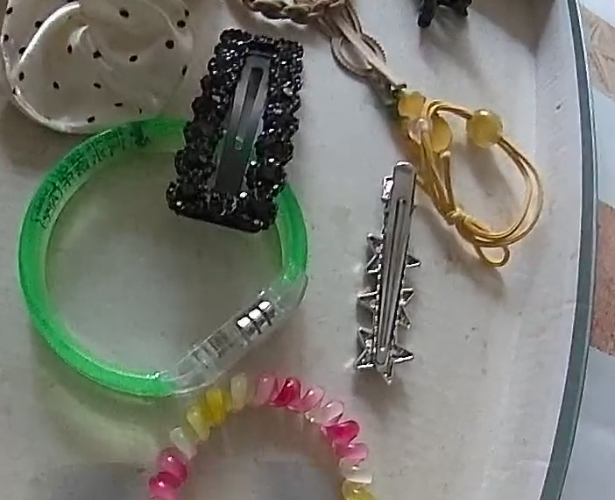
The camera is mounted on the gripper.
The difference in camera distance, the spot at (205, 24) minus the spot at (286, 291), is 1.2 inches.
Looking through the camera, the spot at (353, 305) is about 6.2 inches away.
The image puts the spot at (347, 271) at a depth of 6.3 inches.
From the lens, the spot at (485, 478) is about 6.1 inches away.
The distance between the lens and the spot at (264, 244) is 6.1 inches.
The camera sees the spot at (42, 109) at a depth of 5.7 inches.
